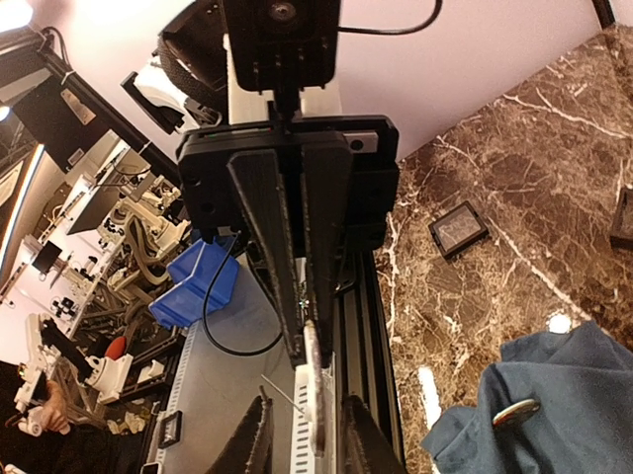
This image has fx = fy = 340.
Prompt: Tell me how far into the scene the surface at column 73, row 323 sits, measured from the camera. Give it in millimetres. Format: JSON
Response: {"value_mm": 2738}

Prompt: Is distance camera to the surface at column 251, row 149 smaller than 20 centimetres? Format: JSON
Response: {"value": true}

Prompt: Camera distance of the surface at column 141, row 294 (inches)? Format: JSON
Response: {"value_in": 94.1}

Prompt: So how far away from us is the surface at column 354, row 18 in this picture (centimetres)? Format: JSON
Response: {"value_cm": 49.8}

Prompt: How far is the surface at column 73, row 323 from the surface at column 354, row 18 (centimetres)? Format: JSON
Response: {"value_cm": 350.5}

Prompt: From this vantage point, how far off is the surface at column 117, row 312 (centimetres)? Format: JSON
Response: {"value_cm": 297.7}

